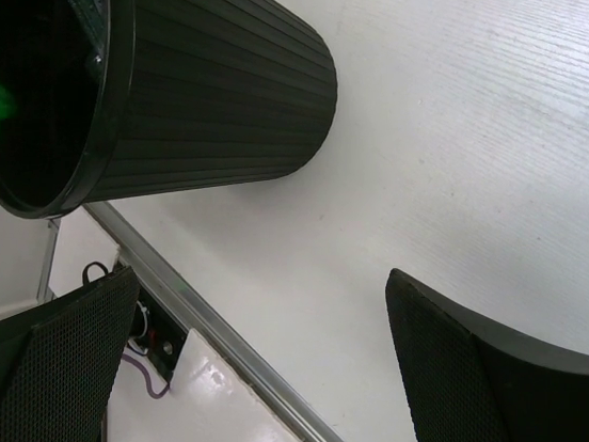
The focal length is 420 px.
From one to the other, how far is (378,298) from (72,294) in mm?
354

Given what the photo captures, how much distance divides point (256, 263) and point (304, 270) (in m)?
0.072

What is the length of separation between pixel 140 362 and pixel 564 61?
0.679 m

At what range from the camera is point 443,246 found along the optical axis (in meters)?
0.386

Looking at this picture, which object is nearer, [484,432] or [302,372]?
[484,432]

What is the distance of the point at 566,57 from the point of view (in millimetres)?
321

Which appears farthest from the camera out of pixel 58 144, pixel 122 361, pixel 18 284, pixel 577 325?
pixel 18 284

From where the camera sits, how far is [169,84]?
0.250m

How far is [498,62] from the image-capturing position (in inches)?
13.66

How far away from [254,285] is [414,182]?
0.239 metres

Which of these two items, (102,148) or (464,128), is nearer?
(102,148)

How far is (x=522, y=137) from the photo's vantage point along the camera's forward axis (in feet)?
1.121

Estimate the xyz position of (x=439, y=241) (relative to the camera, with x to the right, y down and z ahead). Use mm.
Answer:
(132, 19, 388)

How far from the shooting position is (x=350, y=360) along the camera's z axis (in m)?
0.453

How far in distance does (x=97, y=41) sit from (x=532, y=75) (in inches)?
13.50

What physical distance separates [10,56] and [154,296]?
38.7cm

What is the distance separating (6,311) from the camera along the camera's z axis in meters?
0.843

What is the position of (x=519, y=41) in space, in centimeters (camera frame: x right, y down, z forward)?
(17.8, -14.3, 33.7)

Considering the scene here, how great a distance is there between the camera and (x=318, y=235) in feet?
1.522

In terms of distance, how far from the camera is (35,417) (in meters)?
0.084

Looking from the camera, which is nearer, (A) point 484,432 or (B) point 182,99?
(A) point 484,432

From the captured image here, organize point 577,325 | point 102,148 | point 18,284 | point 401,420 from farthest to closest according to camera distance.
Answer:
point 18,284
point 401,420
point 577,325
point 102,148

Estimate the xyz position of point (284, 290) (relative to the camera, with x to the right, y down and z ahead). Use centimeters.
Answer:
(-1.2, 8.4, 49.9)
